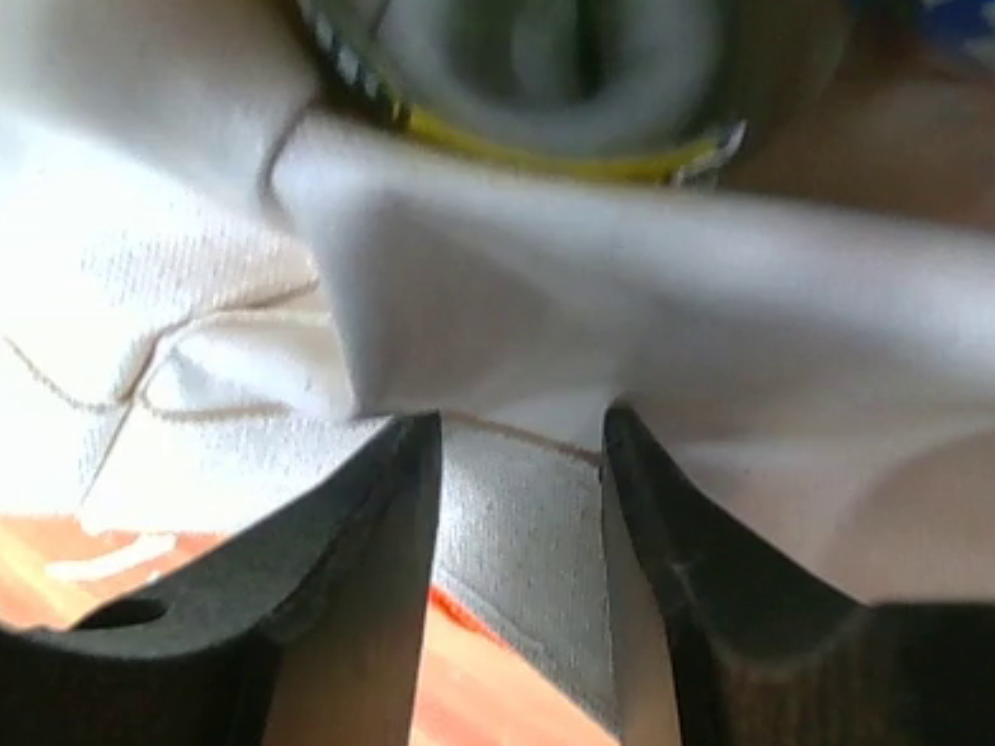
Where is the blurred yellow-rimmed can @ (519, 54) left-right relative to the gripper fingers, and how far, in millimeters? right 2
